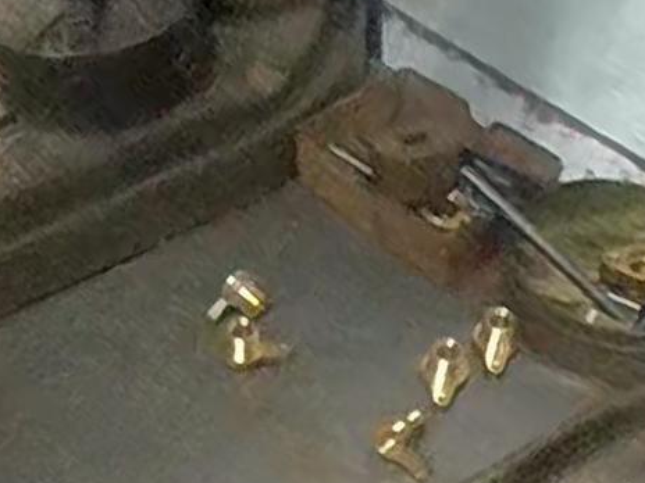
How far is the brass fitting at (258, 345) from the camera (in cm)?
66.3
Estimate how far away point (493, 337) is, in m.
0.644
